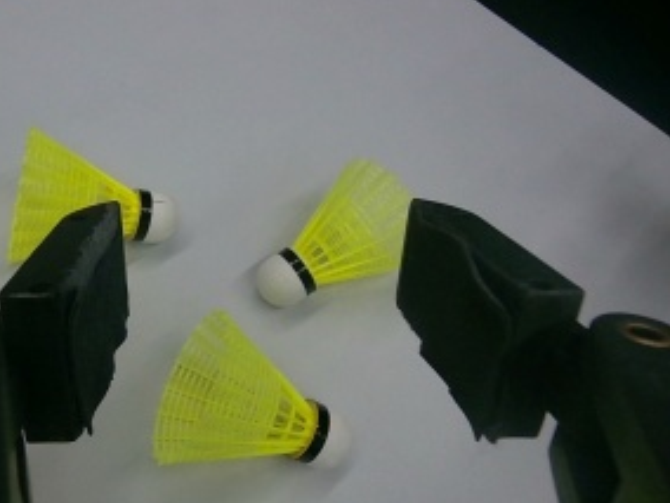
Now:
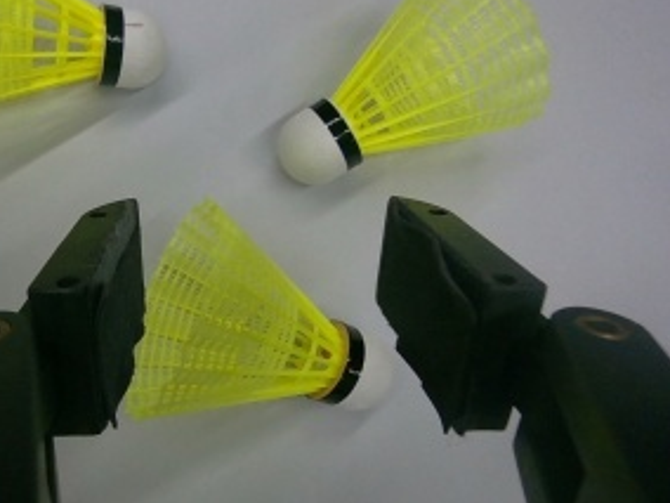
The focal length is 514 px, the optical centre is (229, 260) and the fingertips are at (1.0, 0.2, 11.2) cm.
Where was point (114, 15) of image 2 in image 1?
[145, 195]
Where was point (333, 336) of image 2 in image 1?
[306, 406]
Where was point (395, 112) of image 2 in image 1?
[334, 255]
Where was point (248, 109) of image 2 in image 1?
[234, 257]
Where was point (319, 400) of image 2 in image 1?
[297, 459]
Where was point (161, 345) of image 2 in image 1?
[178, 426]
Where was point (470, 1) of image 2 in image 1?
[372, 186]
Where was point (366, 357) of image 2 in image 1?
[331, 425]
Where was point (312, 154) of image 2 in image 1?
[282, 284]
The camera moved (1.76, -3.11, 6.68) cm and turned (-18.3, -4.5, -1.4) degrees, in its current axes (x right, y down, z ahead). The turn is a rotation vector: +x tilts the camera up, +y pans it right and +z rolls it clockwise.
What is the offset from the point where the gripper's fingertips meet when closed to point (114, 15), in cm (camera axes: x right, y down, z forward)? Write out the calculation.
Same point in image 1: (145, 195)
Lens distortion: small
Corrected for the turn = (145, 195) rotated by (18.3, 4.5, 1.4) degrees = (184, 15)
Disparity in x = 184 - 114 = 70 px
Pixels from centre = 184 - 229 = -45 px
Depth = (focal length * move right - pixels from centre * move ahead) / disparity = (514 * 1.76 - (-45) * 6.68) / 70 = (904.64 - (-300.6)) / 70 = 1205.24 / 70 = 17.2 cm
Right of the camera = (x - centre x) * depth / focal length = (114 - 229) * 17.2 / 514 = -3.8 cm
Down from the camera = (y - centre y) * depth / focal length = (15 - 260) * 17.2 / 514 = -8.2 cm
From the fingertips = (right, down, depth) - fingertips = (-3.8, -8.2, 17.2) - (1.0, 0.2, 11.2) = (-4.8, -8.4, 6.0) cm
If I closed now, would that point be between the fingertips? no
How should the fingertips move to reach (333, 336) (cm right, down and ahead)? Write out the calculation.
Same point in image 1: (306, 406)
Lens distortion: small
Corrected for the turn = (306, 406) rotated by (18.3, 4.5, 1.4) degrees = (343, 241)
Disparity in y = 241 - 336 = -95 px
Pixels from centre = 241 - 260 = -19 px
Depth = (focal length * move down - pixels from centre * move ahead) / disparity = (514 * (-3.11) - (-19) * 6.68) / (-95) = (-1598.54 - (-126.92)) / (-95) = -1471.62 / (-95) = 15.5 cm
Right of the camera = (x - centre x) * depth / focal length = (333 - 229) * 15.5 / 514 = 3.1 cm
Down from the camera = (y - centre y) * depth / focal length = (336 - 260) * 15.5 / 514 = 2.3 cm
From the fingertips = (right, down, depth) - fingertips = (3.1, 2.3, 15.5) - (1.0, 0.2, 11.2) = (2.1, 2.1, 4.3) cm
If I closed now, would that point be between the fingertips? no
